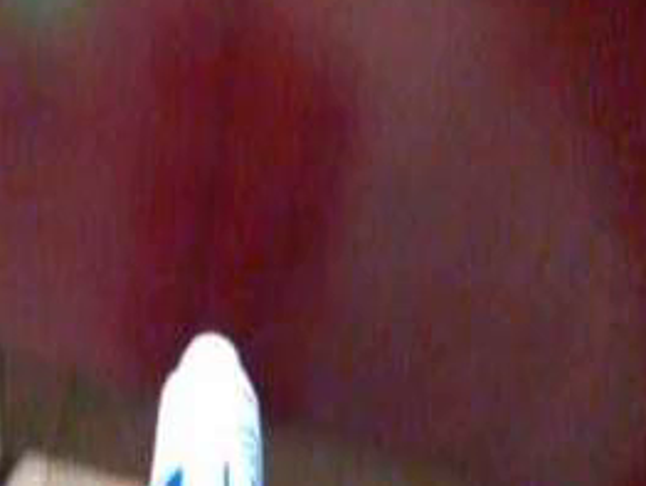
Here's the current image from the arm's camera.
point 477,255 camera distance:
57.3 cm
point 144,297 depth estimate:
58.0 cm
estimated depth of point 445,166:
54.2 cm
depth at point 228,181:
54.1 cm
